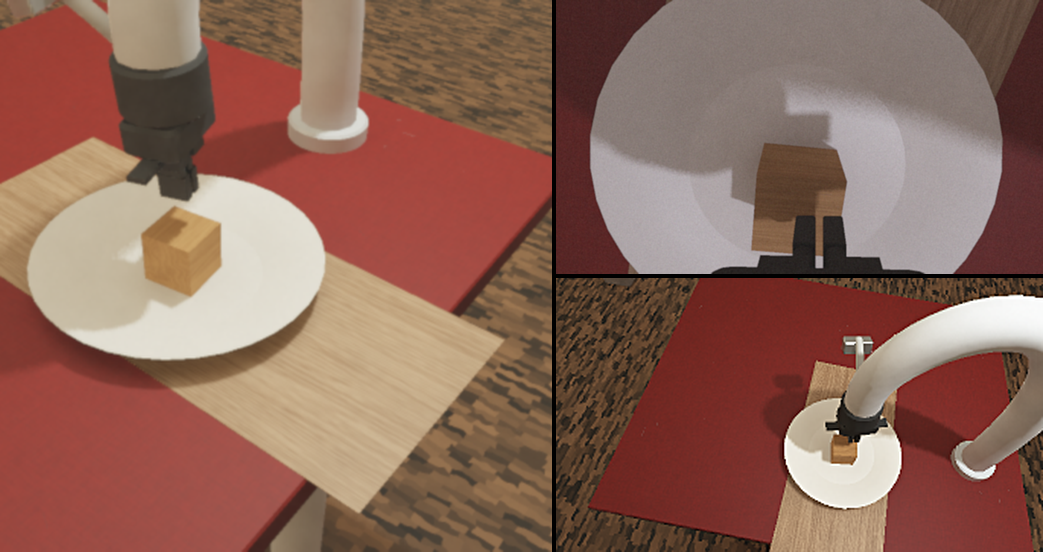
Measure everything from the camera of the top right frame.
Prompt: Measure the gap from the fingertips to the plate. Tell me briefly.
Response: My estimate: 0.10 m.

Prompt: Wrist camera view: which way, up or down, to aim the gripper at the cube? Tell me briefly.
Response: Up, in the camera frame.

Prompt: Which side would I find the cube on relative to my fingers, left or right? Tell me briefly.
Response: Left!

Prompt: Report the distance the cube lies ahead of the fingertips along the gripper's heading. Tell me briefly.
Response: Looks like 0.03 m.

